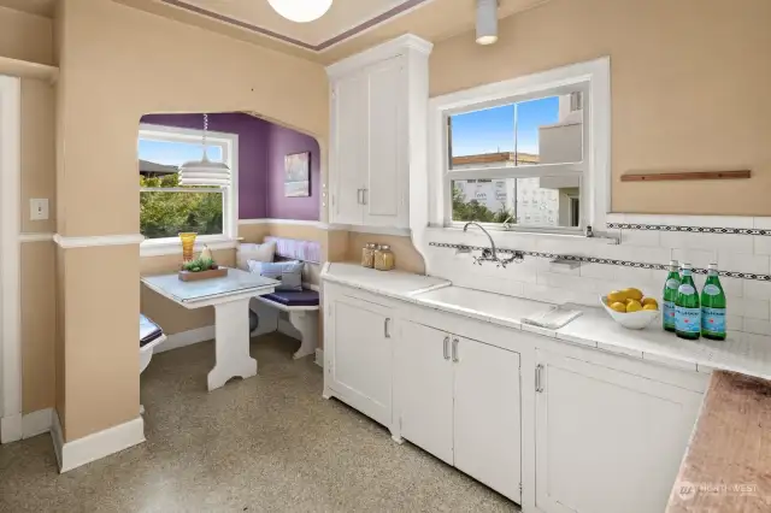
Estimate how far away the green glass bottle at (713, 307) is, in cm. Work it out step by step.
Endpoints: (713, 264), (713, 339)
Real span ≈ 29.7 cm
Span in pixels = 339 − 264 = 75 px
Focal length ≈ 440 px
Distance = focal length × real span ÷ span in pixels = 440 × 29.7 ÷ 75 = 174.2 cm
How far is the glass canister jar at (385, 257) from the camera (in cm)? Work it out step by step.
Endpoints: (384, 244), (384, 270)
Real span ≈ 19.4 cm
Span in pixels = 270 − 244 = 26 px
Distance = focal length × real span ÷ span in pixels = 440 × 19.4 ÷ 26 = 328.3 cm
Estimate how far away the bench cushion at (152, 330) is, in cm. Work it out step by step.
Endpoints: (142, 313), (142, 347)
Real span ≈ 23.0 cm
Span in pixels = 347 − 313 = 34 px
Distance = focal length × real span ÷ span in pixels = 440 × 23.0 ÷ 34 = 297.6 cm
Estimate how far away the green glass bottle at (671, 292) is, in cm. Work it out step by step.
Endpoints: (674, 260), (666, 330)
Real span ≈ 29.5 cm
Span in pixels = √((674 − 666)² + (330 − 260)²) = 70 px
Distance = focal length × real span ÷ span in pixels = 440 × 29.5 ÷ 70 = 185.4 cm
